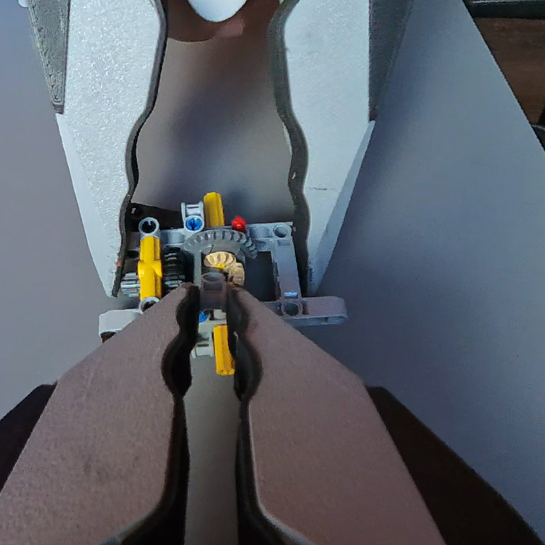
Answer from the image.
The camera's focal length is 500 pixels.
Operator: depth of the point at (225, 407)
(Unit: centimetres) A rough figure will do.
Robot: 17
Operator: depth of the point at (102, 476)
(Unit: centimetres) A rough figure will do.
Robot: 7
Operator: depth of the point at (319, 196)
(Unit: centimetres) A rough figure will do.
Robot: 17
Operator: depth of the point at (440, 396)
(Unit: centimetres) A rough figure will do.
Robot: 19
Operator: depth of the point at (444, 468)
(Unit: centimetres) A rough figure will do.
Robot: 8
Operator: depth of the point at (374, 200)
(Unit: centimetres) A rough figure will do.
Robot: 24
